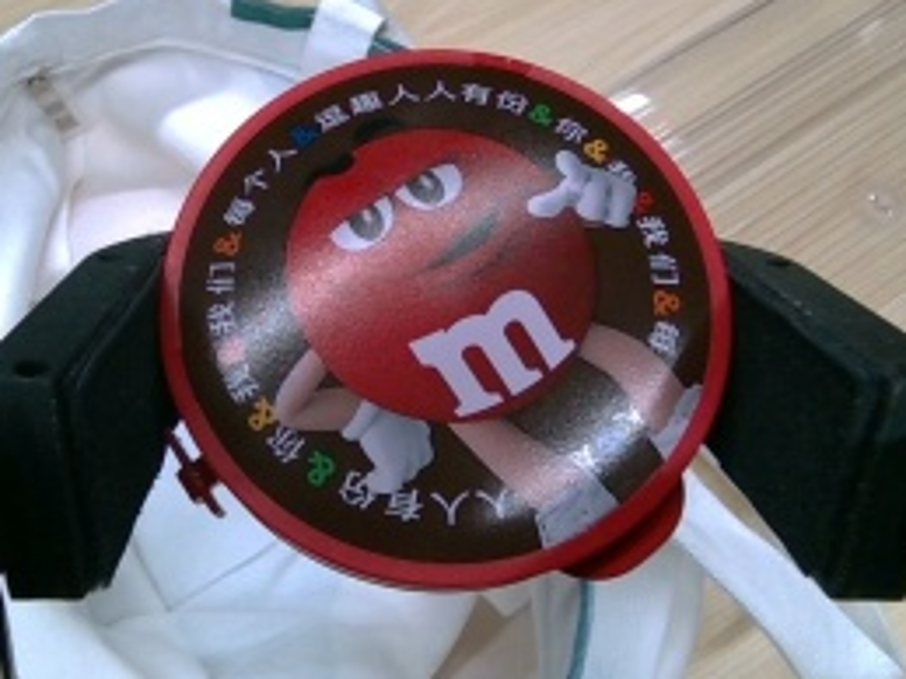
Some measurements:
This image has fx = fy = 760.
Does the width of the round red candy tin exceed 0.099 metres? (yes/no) No
